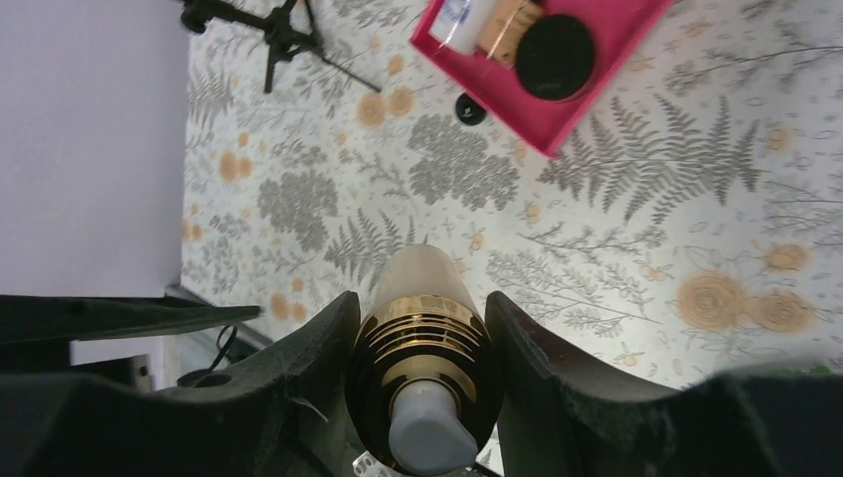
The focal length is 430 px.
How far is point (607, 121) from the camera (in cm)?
34.5
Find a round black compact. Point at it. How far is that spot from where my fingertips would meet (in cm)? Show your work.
Where the fingertips would meet: pixel (423, 296), depth ≈ 14.9 cm
Round black compact: pixel (557, 50), depth ≈ 32.4 cm
Ahead = object depth - fingertip depth = 32.4 - 14.9 = 17.5 cm
Right of the fingertips ≈ 10.0 cm
Down from the fingertips ≈ -16.5 cm
Straight-line distance = sqrt(ahead^2 + right^2 + down^2) = sqrt(17.5^2 + 10.0^2 + (-16.5)^2) = 26.0 cm
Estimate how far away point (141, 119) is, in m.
0.67
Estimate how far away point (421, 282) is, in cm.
14.4
